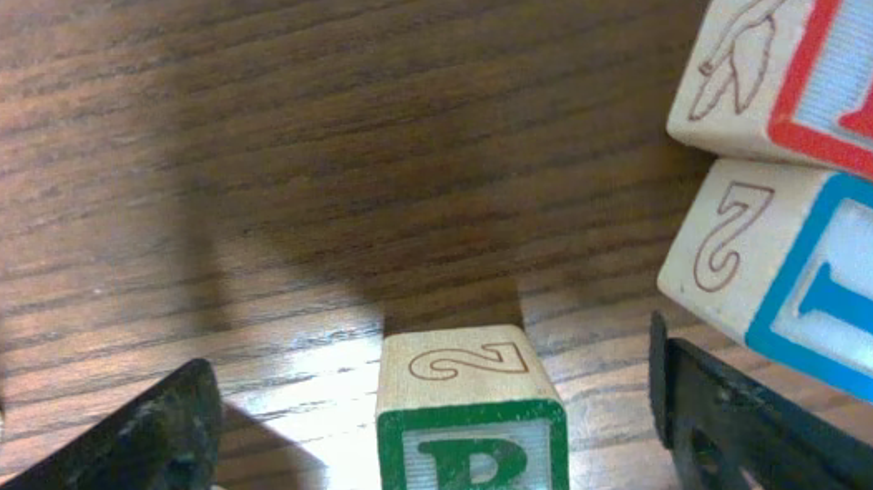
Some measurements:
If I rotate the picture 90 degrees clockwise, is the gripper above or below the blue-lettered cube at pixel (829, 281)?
above

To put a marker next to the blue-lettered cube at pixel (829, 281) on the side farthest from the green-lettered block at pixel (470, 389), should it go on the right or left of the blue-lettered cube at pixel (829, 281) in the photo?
right

